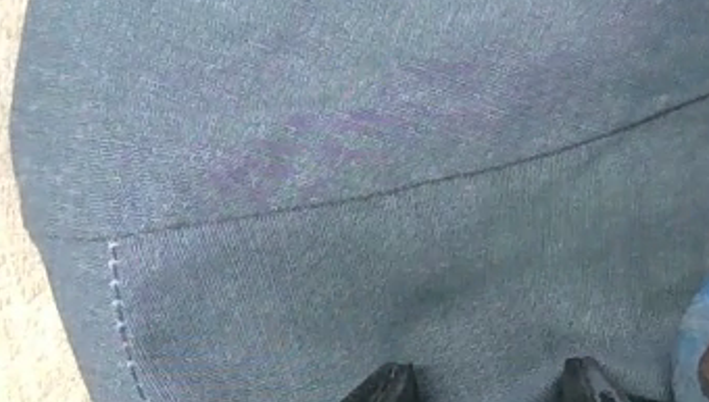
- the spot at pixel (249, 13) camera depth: 6 in
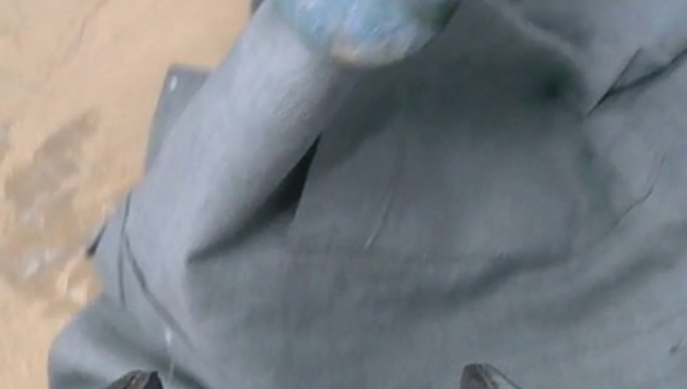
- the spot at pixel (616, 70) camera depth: 11 in
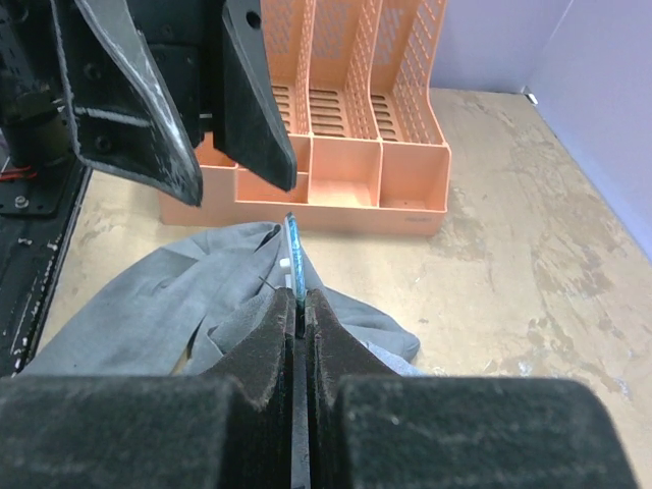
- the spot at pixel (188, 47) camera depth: 8 in
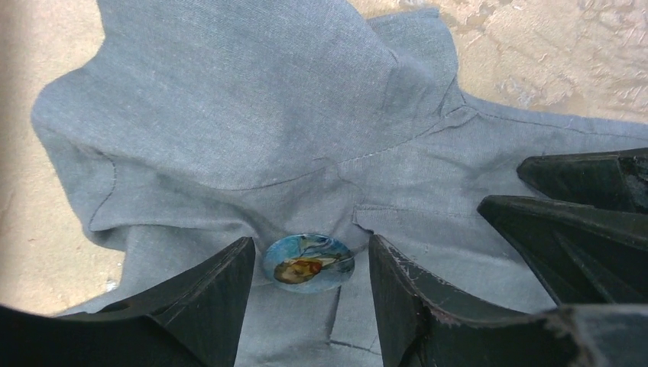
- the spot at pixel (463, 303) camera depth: 3 in
